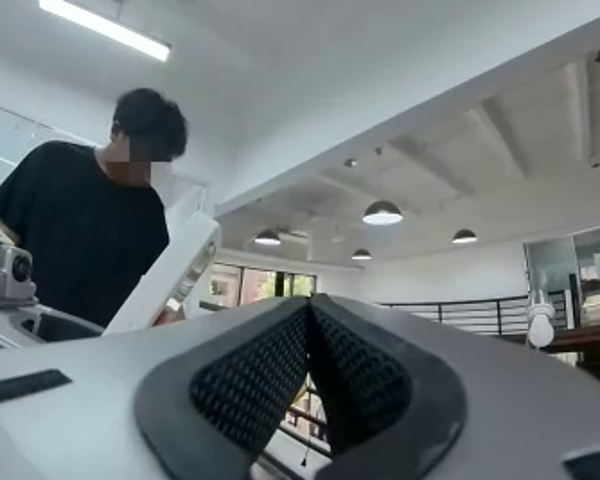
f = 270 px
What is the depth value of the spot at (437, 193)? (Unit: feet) 18.6 feet
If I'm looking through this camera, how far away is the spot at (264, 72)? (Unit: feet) 9.5 feet
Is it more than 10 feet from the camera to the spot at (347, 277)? yes
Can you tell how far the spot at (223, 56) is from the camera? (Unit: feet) 8.7 feet
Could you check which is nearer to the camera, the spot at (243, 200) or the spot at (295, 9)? the spot at (295, 9)
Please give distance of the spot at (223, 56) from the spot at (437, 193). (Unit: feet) 17.0 feet
